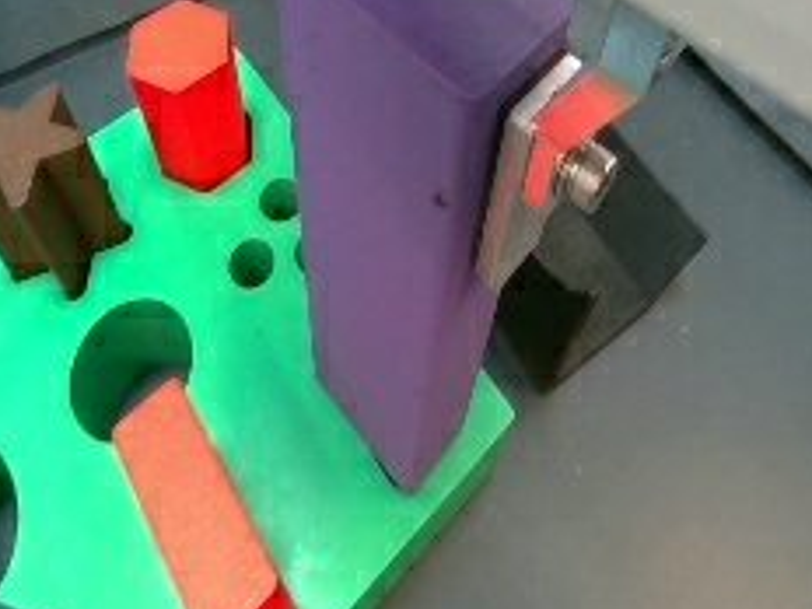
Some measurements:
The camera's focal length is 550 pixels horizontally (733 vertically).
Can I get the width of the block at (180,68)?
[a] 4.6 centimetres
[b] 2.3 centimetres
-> [a]
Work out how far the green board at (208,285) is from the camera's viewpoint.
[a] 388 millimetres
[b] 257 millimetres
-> [b]
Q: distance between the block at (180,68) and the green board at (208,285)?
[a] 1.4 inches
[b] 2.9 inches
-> [b]
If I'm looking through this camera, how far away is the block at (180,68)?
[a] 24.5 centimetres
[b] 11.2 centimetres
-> [a]
